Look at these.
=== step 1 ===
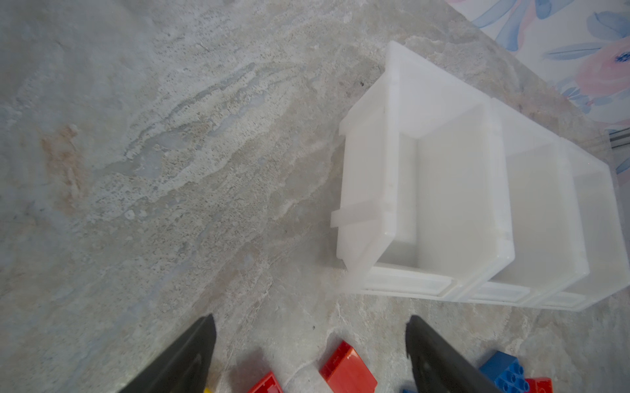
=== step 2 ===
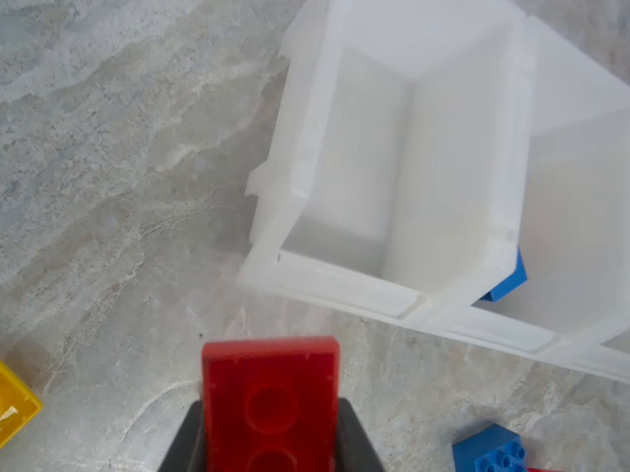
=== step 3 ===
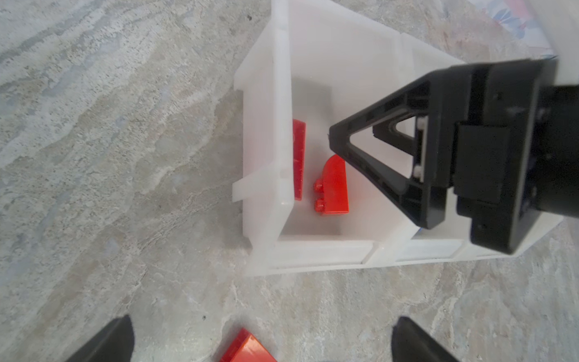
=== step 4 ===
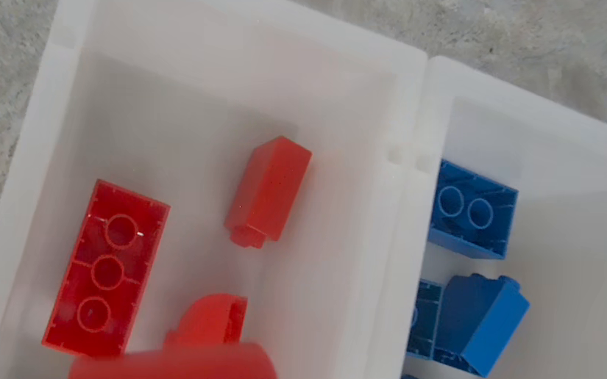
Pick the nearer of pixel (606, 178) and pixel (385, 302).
Going with pixel (385, 302).
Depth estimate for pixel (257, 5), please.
Approximately 16.0cm.
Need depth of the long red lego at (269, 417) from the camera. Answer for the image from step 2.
7.5cm or so.
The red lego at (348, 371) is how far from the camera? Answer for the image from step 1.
Around 17.8cm.
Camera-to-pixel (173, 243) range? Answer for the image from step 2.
It's about 19.1cm away.
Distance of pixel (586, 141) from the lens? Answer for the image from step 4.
I'd say 20.9cm.
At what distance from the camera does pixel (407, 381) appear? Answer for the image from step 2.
26.4cm, roughly.
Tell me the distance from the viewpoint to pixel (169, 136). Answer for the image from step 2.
19.1cm, roughly.
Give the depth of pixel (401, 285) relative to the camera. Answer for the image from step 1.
18.4cm or so.
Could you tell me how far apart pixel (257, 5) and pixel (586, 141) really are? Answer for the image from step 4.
Looks like 12.7cm.
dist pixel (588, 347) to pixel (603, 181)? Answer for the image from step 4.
It's about 6.3cm.
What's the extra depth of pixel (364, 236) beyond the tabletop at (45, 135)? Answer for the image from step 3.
Around 8.0cm, I think.
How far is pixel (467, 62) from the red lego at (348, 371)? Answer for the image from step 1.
Somewhere around 44.0cm.
